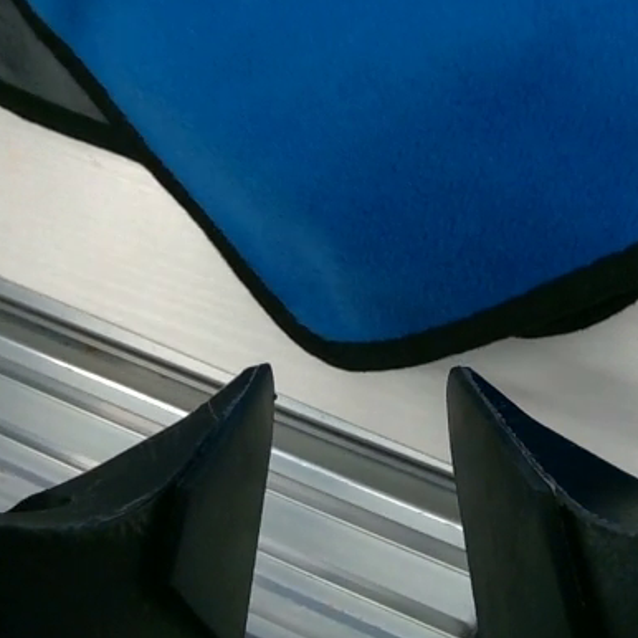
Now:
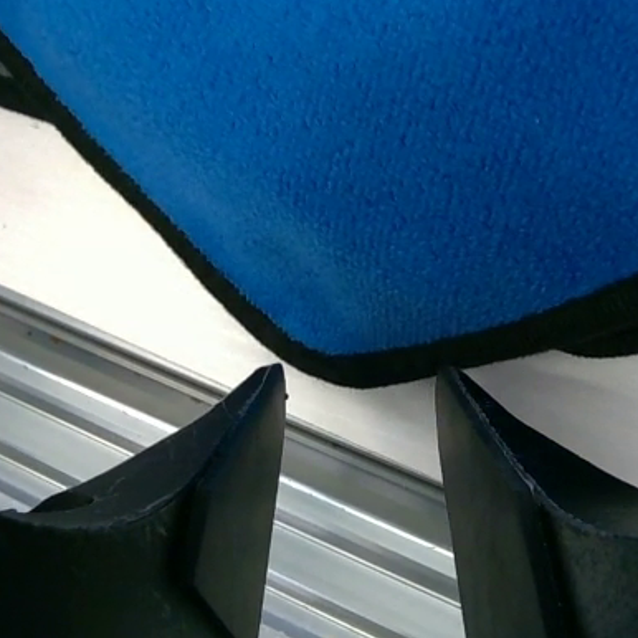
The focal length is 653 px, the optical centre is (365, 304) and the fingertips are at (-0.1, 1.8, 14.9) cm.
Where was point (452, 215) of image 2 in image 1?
[426, 225]
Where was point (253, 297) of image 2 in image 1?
[272, 286]
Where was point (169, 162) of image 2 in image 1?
[214, 175]
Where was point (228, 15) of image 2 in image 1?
[268, 68]
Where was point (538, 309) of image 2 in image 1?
[486, 305]
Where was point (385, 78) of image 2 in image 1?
[385, 123]
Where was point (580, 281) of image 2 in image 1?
[517, 282]
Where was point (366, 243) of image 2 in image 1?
[360, 245]
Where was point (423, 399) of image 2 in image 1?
[405, 382]
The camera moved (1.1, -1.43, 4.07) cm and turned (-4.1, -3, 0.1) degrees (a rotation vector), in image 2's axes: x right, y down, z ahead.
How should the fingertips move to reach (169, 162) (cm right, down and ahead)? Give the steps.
Same point in image 1: (214, 175)
Lens distortion: small
Corrected for the turn = (214, 175) rotated by (4.1, 3, -0.1) degrees = (247, 128)
Disparity in x = 247 - 169 = 78 px
Pixels from centre = 247 - 365 = -118 px
Depth = (focal length × move right - pixels from centre × move ahead) / disparity = (653 × 1.1 - (-118) × 4.07) / 78 = (718.3 - (-480.26)) / 78 = 1198.56 / 78 = 15.4 cm
Right of the camera = (x - centre x) × depth / focal length = (169 - 365) × 15.4 / 653 = -4.6 cm
Down from the camera = (y - centre y) × depth / focal length = (162 - 304) × 15.4 / 653 = -3.3 cm
Offset = (right, down, depth) - fingertips = (-4.6, -3.3, 15.4) - (-0.1, 1.8, 14.9) = (-4.5, -5.1, 0.5) cm
Between the fingers? no
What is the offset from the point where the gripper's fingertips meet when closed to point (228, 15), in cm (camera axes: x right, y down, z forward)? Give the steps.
Same point in image 1: (268, 68)
Lens distortion: small
Corrected for the turn = (268, 68) rotated by (4.1, 3, -0.1) degrees = (300, 16)
Disparity in x = 300 - 228 = 72 px
Pixels from centre = 300 - 365 = -65 px
Depth = (focal length × move right - pixels from centre × move ahead) / disparity = (653 × 1.1 - (-65) × 4.07) / 72 = (718.3 - (-264.55)) / 72 = 982.85 / 72 = 13.7 cm
Right of the camera = (x - centre x) × depth / focal length = (228 - 365) × 13.7 / 653 = -2.9 cm
Down from the camera = (y - centre y) × depth / focal length = (15 - 304) × 13.7 / 653 = -6.1 cm
Offset = (right, down, depth) - fingertips = (-2.9, -6.1, 13.7) - (-0.1, 1.8, 14.9) = (-2.8, -7.9, -1.2) cm
Between the fingers? no
